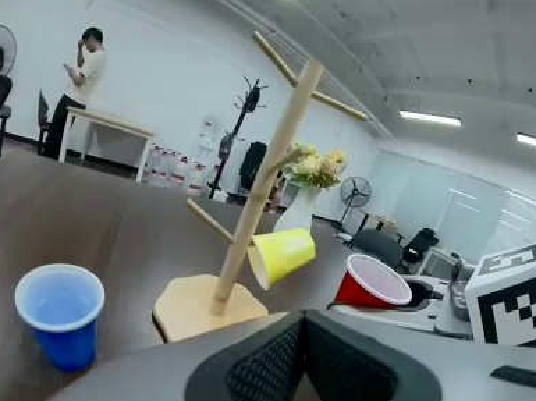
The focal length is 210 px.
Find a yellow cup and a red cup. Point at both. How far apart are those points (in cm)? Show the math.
Yellow cup: at (274, 254), depth ≈ 23.6 cm
Red cup: at (373, 277), depth ≈ 22.6 cm
Gap across the image ≈ 11.6 cm
Depth gap = 23.6 - 22.6 = 1.0 cm
Total distance = sqrt(gap across the image^2 + depth gap^2) = sqrt(11.6^2 + 1.0^2) = 11.6 cm
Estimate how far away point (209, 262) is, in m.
0.372
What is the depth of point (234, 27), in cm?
256.0
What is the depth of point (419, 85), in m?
3.509
